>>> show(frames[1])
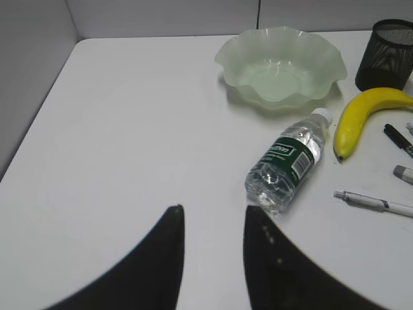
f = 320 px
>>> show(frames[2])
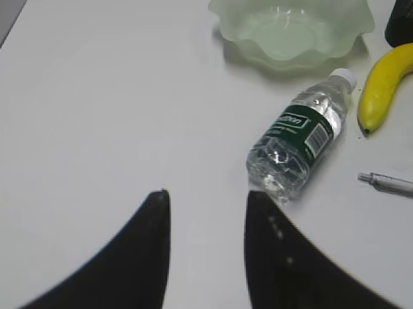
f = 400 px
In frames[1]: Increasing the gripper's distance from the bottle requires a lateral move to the left.
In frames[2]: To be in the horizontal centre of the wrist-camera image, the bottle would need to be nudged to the left.
